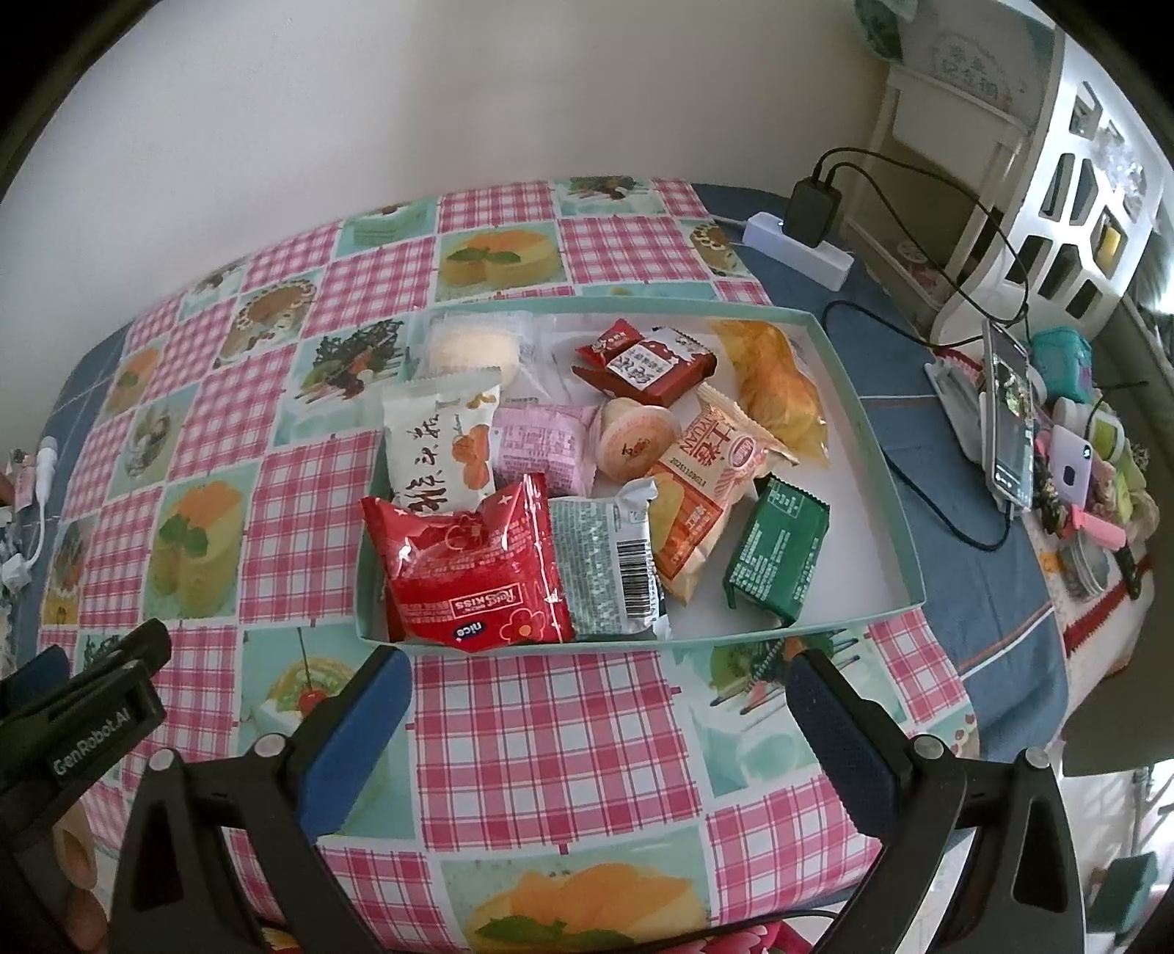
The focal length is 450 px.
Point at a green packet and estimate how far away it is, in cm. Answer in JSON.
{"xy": [778, 562], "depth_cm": 20.2}
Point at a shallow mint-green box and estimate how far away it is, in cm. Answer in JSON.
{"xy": [892, 507], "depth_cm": 22.3}
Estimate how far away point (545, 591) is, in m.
0.177
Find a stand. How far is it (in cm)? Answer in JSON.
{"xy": [959, 401], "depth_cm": 29.5}
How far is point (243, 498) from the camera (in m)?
0.239
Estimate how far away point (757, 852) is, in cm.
14.7
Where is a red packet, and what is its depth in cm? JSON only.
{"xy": [470, 573], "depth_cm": 15.8}
